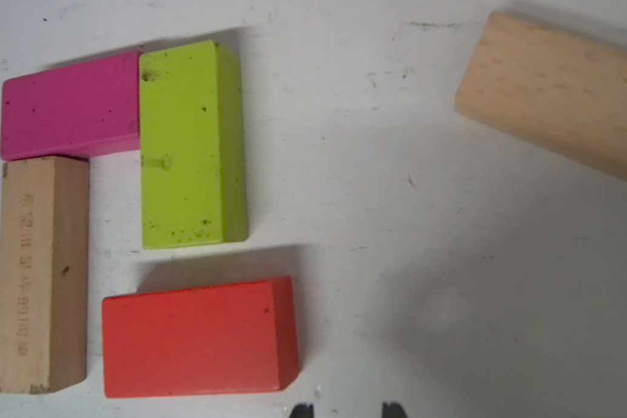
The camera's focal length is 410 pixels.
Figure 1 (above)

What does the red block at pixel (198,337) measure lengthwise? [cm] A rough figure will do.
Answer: 6 cm
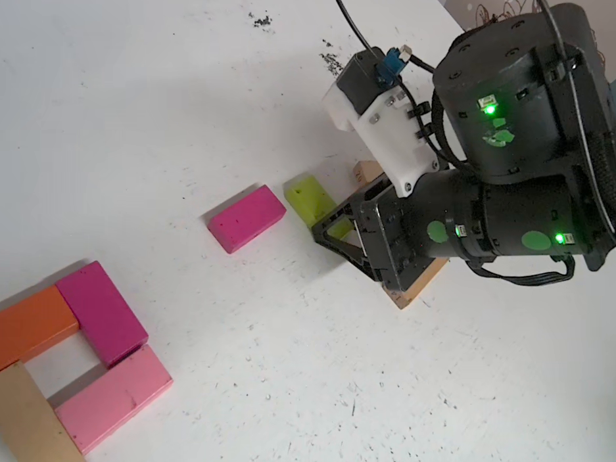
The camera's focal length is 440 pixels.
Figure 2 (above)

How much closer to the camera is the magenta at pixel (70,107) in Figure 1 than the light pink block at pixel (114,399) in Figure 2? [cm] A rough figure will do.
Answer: 12 cm
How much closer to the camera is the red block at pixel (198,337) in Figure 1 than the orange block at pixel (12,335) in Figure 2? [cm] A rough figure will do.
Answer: 13 cm
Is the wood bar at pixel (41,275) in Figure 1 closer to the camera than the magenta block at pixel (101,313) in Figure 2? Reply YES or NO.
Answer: YES
